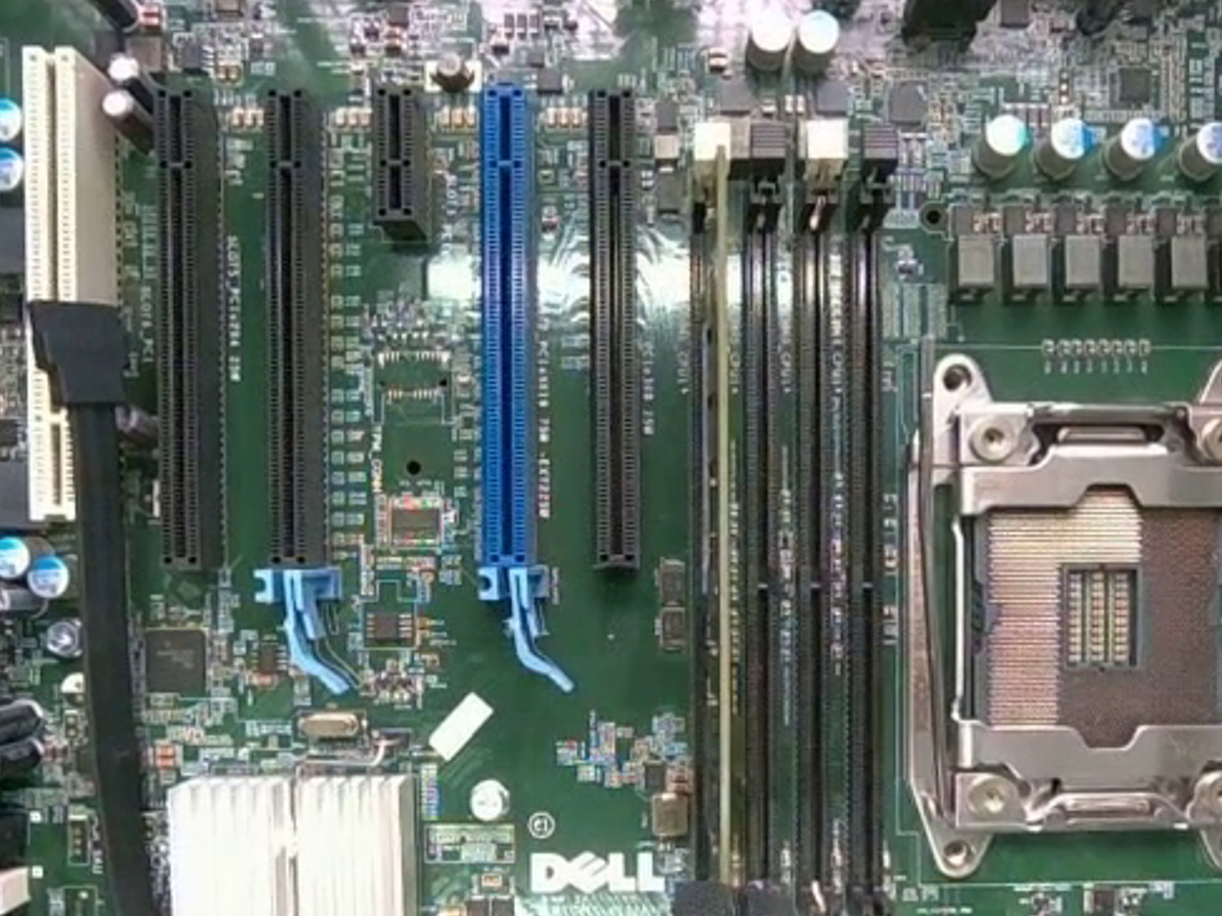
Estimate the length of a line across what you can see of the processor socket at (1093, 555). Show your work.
Physical size: about 8.3 cm
Edges: (1090, 404), (1101, 828)
Size in the image = sqrt((1101 - 1090)^2 + (828 - 404)^2) = 424 px
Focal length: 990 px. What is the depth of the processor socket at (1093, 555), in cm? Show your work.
Depth = focal length * physical size / size in the image = 990 * 8.3 / 424 = 19.4 cm
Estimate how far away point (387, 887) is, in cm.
18.6
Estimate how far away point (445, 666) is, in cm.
19.4
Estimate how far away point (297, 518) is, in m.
0.185
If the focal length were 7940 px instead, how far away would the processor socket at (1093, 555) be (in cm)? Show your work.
Depth = focal length * physical size / size in the image = 7940 * 8.3 / 424 = 155.4 cm
